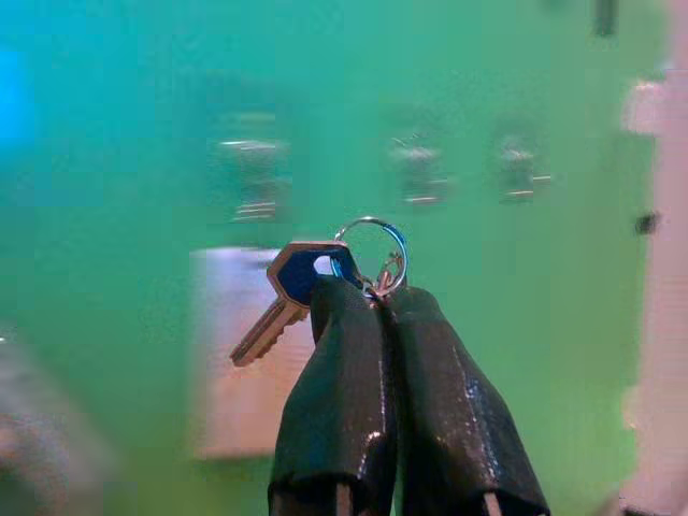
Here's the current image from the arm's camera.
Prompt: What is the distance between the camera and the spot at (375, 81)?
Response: Around 20.4 centimeters.

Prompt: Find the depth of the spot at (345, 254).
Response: Around 10.6 centimeters.

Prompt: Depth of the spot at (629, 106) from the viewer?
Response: Around 36.2 centimeters.

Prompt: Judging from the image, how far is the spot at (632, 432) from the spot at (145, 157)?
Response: Around 51.0 centimeters.

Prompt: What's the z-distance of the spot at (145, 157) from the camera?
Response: Around 14.7 centimeters.

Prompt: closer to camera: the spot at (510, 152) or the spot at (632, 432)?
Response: The spot at (510, 152).

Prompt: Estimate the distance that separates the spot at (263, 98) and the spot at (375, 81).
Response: Around 6.0 centimeters.

